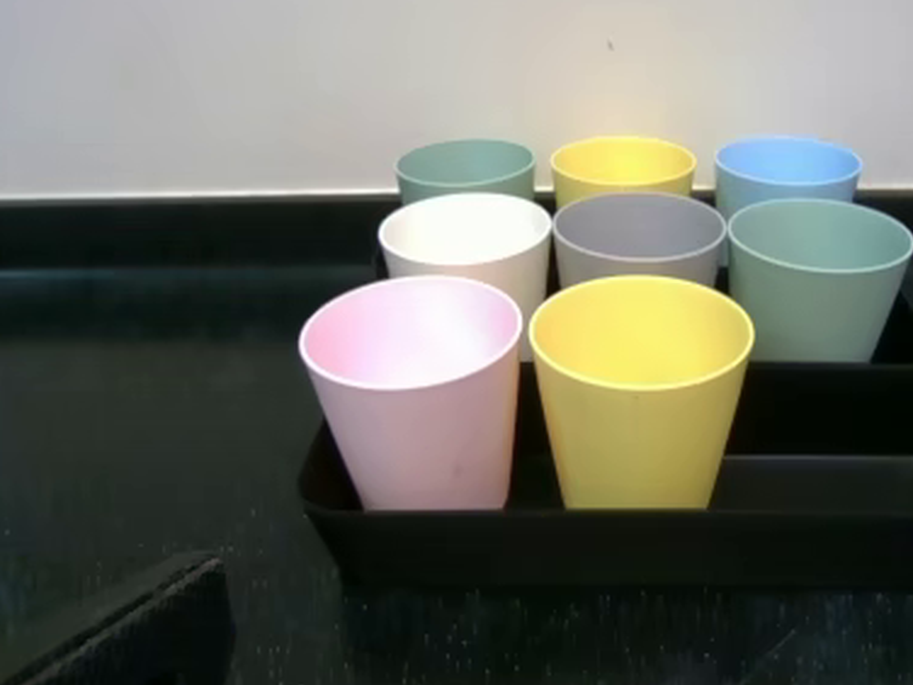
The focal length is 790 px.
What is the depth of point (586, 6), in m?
0.43
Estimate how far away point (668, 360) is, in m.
0.30
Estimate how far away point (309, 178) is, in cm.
48.3
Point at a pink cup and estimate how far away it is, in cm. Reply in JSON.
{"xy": [411, 338], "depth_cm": 29.9}
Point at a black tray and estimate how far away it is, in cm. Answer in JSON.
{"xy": [885, 491], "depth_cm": 32.3}
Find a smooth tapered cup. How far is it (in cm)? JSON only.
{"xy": [848, 246], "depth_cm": 35.4}
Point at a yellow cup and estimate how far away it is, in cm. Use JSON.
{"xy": [642, 338], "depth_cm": 30.1}
